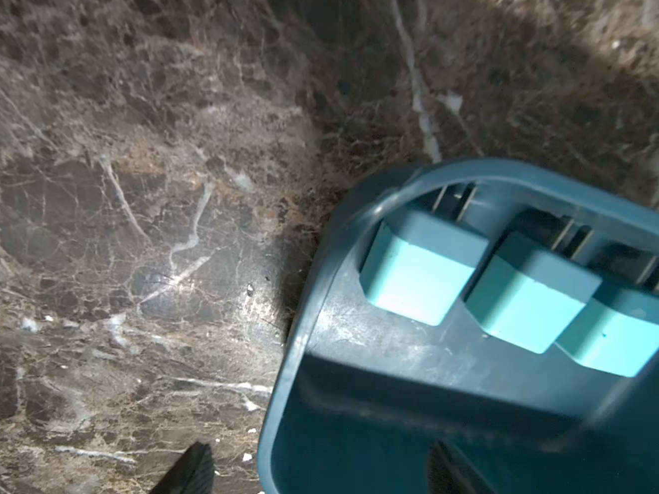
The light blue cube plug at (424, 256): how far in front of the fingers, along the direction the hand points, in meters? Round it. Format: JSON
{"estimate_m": 0.07}

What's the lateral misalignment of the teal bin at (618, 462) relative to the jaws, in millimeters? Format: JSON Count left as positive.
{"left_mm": -185}

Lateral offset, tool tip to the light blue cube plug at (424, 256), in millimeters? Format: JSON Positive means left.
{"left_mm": -45}

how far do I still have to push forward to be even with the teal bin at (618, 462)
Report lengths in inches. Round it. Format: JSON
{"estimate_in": 3}

